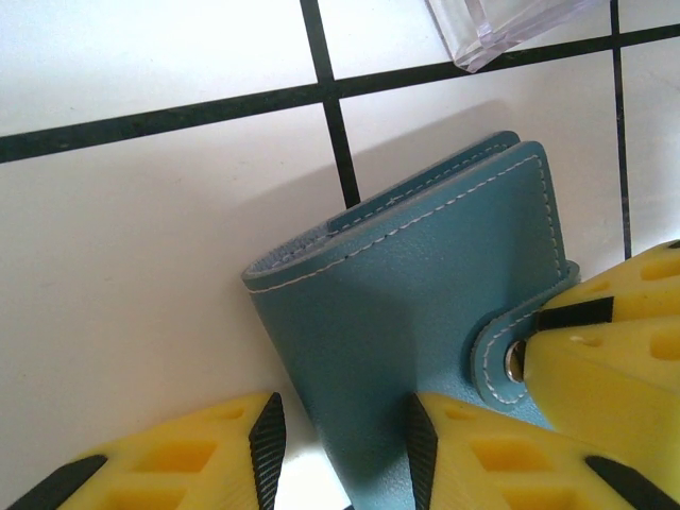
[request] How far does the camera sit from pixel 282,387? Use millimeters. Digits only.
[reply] 93
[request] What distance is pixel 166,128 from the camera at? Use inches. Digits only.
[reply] 3.0
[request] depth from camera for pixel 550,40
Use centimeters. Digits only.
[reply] 11.5
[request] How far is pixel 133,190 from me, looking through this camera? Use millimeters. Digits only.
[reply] 75
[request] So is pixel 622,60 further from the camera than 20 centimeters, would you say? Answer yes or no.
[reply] No.
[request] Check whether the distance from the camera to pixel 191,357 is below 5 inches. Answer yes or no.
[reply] Yes.
